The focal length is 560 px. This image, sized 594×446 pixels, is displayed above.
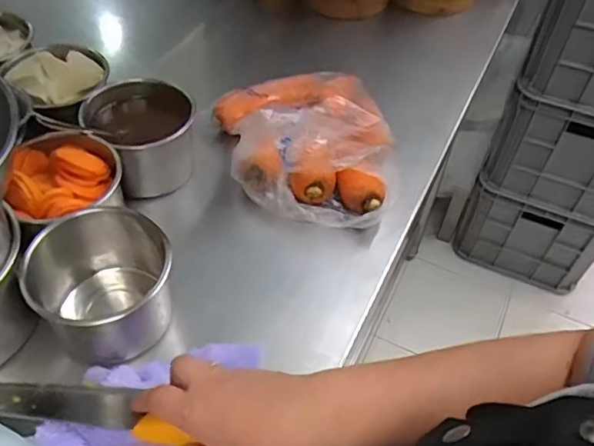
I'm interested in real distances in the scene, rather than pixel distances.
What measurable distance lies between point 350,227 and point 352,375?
24.6cm

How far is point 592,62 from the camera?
3.789 feet

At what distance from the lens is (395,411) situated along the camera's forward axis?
1.171 feet

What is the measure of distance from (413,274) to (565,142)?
541 mm

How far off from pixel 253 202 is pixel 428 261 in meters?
1.077

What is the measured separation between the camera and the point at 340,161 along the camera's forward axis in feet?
1.861

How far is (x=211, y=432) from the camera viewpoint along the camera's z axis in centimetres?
37.5

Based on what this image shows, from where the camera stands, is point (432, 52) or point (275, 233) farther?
point (432, 52)

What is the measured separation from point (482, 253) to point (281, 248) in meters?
1.102

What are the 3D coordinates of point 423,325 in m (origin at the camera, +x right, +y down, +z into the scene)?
(0.342, 0.277, 1.522)

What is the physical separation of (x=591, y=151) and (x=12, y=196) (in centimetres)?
119.1

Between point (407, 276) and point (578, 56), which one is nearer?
point (578, 56)

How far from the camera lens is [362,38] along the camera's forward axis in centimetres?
98.4

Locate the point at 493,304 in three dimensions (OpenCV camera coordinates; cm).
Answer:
(55.5, 22.9, 159.1)

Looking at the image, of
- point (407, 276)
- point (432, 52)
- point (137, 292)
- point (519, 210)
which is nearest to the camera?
point (137, 292)

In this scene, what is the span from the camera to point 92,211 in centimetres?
49.4

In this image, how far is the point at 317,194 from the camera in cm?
62.0

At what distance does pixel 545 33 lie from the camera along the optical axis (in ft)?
3.955

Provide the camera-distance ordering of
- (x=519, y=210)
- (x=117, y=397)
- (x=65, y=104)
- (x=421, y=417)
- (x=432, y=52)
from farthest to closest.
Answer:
1. (x=519, y=210)
2. (x=432, y=52)
3. (x=65, y=104)
4. (x=117, y=397)
5. (x=421, y=417)

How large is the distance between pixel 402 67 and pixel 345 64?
0.126m

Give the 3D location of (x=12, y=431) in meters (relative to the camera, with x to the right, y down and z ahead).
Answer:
(-0.223, 0.163, 0.442)

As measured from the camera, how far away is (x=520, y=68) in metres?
1.262
